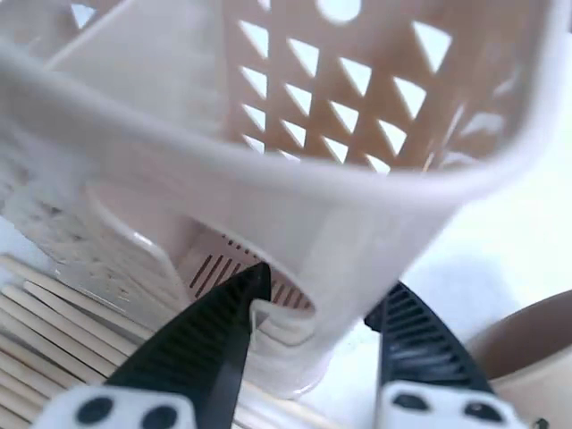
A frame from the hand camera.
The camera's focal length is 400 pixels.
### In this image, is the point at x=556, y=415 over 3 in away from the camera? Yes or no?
yes

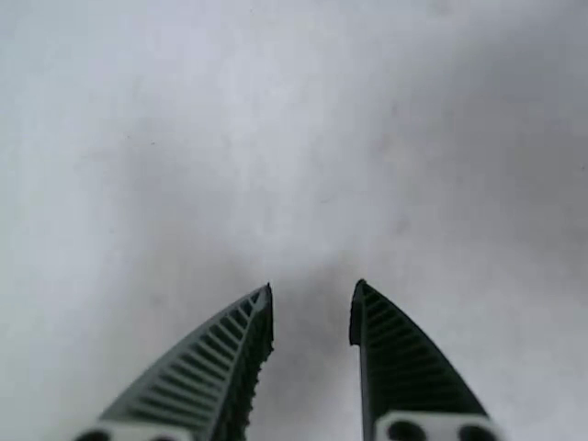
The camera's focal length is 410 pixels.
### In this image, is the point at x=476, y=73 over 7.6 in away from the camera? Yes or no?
no

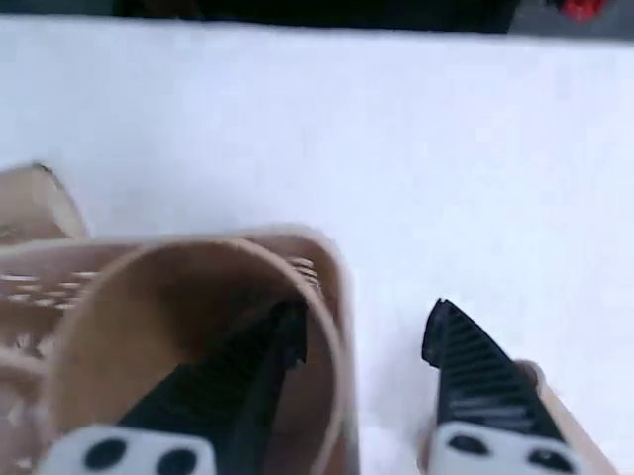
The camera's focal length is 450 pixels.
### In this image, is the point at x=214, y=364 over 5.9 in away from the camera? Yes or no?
no

